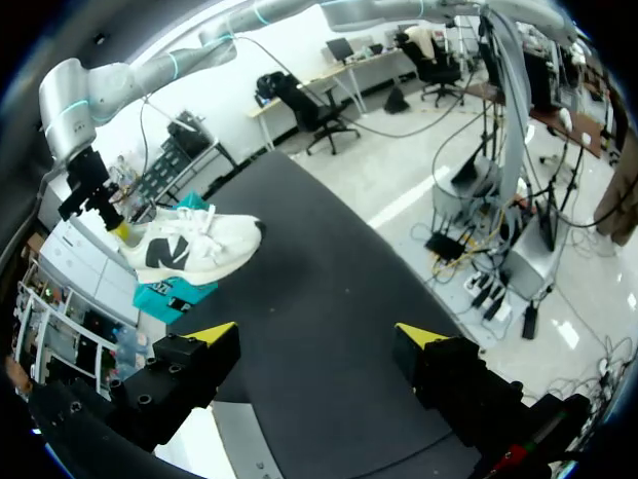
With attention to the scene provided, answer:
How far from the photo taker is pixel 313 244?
0.503 m

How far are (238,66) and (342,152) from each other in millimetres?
2034

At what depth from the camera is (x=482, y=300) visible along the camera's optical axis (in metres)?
0.726

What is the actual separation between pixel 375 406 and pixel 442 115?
2.784m

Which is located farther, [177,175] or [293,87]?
[177,175]

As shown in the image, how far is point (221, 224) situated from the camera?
1.089 ft

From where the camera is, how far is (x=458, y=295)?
0.826m

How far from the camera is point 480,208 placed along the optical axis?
2.925 feet

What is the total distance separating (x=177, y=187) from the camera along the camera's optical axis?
2.815 metres

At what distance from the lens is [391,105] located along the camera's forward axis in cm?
229.5

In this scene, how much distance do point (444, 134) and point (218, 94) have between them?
9.505 feet

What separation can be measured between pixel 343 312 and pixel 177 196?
11.512 ft

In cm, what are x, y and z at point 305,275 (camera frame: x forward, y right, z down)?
(45.8, -2.8, 7.8)

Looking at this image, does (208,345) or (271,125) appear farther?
(271,125)

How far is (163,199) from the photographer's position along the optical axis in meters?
2.774

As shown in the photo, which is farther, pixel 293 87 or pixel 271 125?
pixel 271 125

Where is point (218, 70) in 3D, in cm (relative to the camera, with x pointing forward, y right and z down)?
(208.4, -138.4, -235.7)
